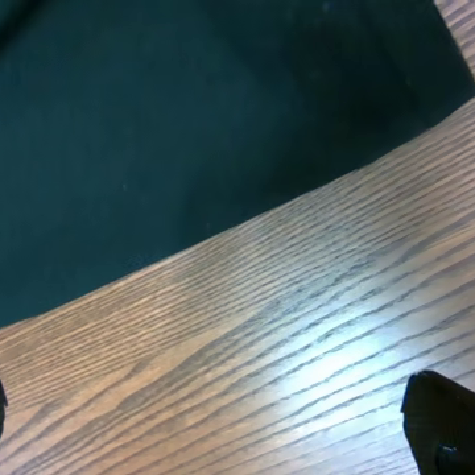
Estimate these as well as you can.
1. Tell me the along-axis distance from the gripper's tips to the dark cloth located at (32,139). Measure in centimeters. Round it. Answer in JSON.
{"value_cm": 14}
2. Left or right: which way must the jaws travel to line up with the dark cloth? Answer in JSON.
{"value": "left"}
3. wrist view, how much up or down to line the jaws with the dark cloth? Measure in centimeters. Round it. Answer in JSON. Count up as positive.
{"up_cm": 3}
